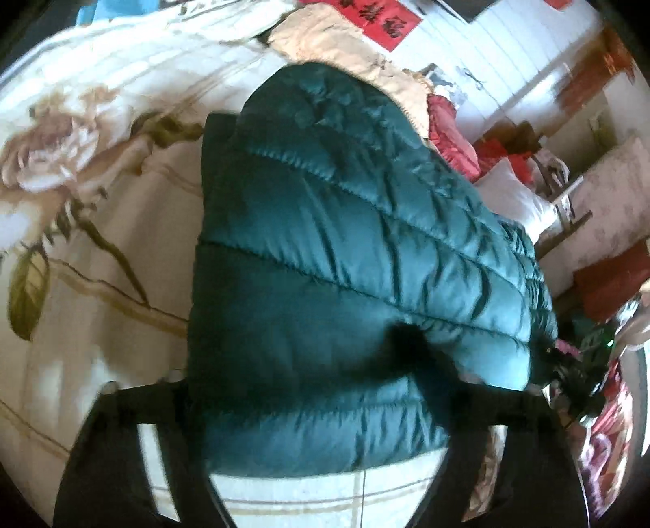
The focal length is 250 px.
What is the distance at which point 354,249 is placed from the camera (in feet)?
0.31

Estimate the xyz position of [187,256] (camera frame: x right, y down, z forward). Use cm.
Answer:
(-8.1, -0.6, 13.6)

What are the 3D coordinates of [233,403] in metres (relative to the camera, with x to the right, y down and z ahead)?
(-0.028, 0.044, 0.067)

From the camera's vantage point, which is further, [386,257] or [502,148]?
[502,148]

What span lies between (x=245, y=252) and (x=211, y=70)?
0.34 meters

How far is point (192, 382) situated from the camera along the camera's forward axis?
0.07 meters

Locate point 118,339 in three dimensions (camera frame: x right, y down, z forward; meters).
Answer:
(-0.104, 0.038, 0.092)

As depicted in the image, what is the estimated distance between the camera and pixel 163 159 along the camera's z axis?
0.15m

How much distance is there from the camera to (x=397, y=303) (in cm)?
10.3

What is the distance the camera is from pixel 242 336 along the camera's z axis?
7.7 centimetres

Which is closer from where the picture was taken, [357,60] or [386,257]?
[386,257]

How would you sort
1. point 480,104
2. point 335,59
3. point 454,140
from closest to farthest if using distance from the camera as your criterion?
point 335,59 < point 454,140 < point 480,104

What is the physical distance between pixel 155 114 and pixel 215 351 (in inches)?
9.05

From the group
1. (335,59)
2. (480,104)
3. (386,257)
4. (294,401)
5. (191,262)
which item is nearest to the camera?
(294,401)

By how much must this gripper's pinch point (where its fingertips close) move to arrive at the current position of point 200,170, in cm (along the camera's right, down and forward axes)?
(-9.4, -10.8, 3.7)

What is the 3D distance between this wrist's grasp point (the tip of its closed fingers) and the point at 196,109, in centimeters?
24.2

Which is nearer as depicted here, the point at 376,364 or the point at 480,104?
the point at 376,364

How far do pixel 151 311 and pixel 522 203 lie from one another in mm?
1140

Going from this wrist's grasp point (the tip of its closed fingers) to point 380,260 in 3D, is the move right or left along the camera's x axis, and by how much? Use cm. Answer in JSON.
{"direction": "right", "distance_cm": 2.4}

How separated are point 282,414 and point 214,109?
0.900 feet

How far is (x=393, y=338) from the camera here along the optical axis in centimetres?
9.9

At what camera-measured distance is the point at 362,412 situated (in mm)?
85

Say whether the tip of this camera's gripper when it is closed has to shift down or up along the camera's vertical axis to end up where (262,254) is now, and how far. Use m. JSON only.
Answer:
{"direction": "up", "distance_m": 0.039}

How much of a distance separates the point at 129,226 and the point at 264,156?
99 millimetres

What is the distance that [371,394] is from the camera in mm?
87

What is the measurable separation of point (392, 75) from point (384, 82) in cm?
7.9

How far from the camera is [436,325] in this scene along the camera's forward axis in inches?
4.41
